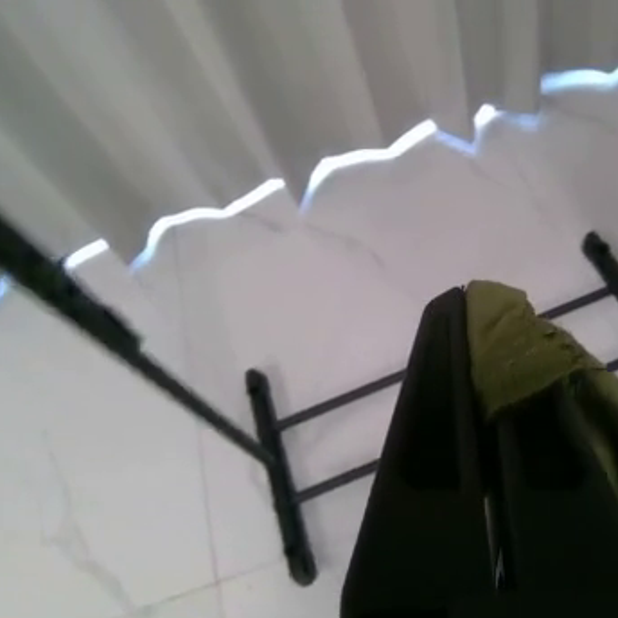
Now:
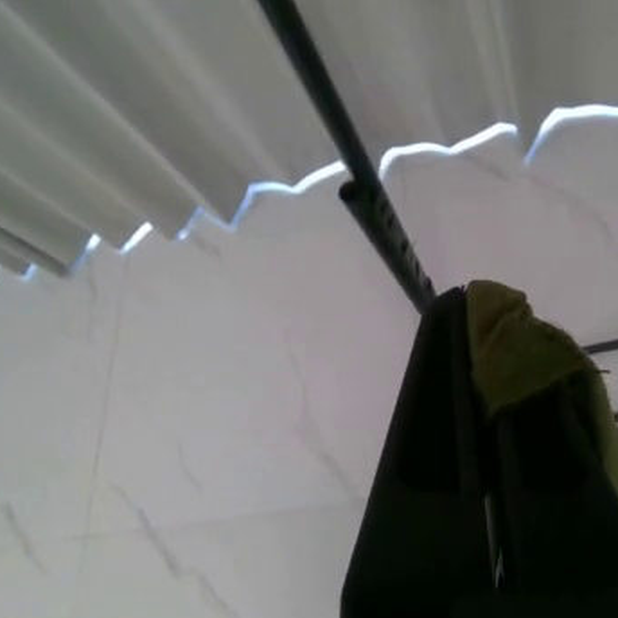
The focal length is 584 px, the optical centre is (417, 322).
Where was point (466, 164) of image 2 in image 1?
[242, 223]
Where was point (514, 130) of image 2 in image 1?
[283, 183]
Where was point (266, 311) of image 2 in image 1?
[24, 411]
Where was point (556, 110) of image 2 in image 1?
[323, 159]
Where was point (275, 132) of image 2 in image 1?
[15, 210]
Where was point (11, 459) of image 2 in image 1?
out of view
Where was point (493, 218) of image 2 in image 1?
[271, 271]
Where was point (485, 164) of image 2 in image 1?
[262, 221]
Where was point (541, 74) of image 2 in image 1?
[294, 123]
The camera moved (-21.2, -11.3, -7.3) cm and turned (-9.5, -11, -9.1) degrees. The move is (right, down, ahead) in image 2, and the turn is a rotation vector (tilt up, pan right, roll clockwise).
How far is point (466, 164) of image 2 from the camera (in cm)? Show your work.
Match in image 1: (242, 223)
Lens distortion: small
Corrected for the turn = (242, 223) rotated by (9.5, 11, 9.1) degrees = (379, 107)
Shift in x = 379 - 466 = -87 px
Pixels from centre = 379 - 417 = -38 px
Depth = (focal length × move right - pixels from centre × move ahead) / shift = (584 × (-21.2) - (-38) × (-7.3)) / (-87) = (-12380.8 - 277.4) / (-87) = -12658.2 / (-87) = 145.5 cm
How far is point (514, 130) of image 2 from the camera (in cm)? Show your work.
Match in image 1: (283, 183)
Lens distortion: small
Corrected for the turn = (283, 183) rotated by (9.5, 11, 9.1) degrees = (425, 68)
Shift in x = 425 - 514 = -89 px
Pixels from centre = 425 - 417 = 8 px
Depth = (focal length × move right - pixels from centre × move ahead) / shift = (584 × (-21.2) - 8 × (-7.3)) / (-89) = (-12380.8 - (-58.4)) / (-89) = -12322.4 / (-89) = 138.5 cm
